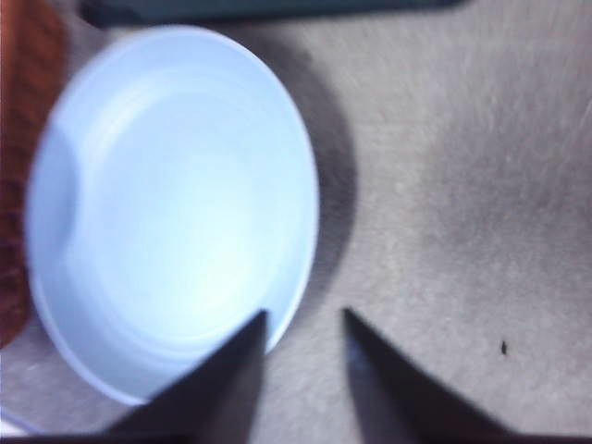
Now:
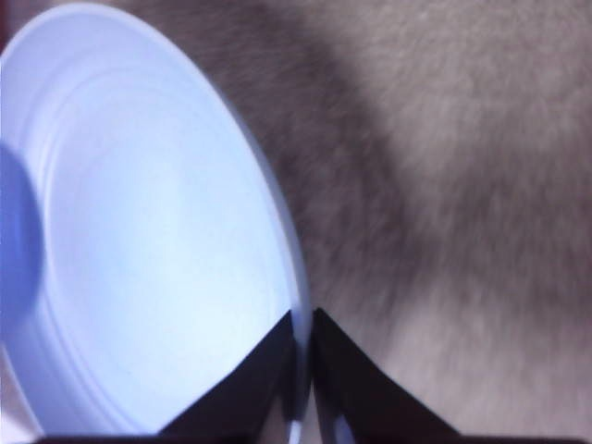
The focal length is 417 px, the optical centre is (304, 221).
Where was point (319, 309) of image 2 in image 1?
on the gripper
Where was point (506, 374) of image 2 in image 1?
[410, 295]
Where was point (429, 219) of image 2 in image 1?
[360, 199]
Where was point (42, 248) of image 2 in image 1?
[69, 245]
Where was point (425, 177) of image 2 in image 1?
[356, 173]
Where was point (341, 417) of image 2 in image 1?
on the gripper
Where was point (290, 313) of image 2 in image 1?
on the gripper
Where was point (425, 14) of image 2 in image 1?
[353, 78]
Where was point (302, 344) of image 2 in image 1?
on the gripper
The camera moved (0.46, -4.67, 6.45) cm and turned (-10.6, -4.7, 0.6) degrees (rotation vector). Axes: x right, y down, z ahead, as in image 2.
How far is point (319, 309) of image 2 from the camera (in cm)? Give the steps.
In image 1: it moves with the camera, so can't triangulate
Depth by eye ≈ 12.4 cm
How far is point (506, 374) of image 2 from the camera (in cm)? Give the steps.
In image 1: (410, 295)
Lens distortion: small
Without the rotation = (410, 295) rotated by (10.6, 4.7, -0.6) degrees = (446, 217)
Shift in y = 217 - 374 = -157 px
Pixels from centre = 217 - 221 = -4 px
Depth = (focal length · move down - pixels from centre · move ahead) / shift = (417 · (-4.67) - (-4) · 6.45) / (-157) = (-1947.39 - (-25.8)) / (-157) = -1921.59 / (-157) = 12.2 cm
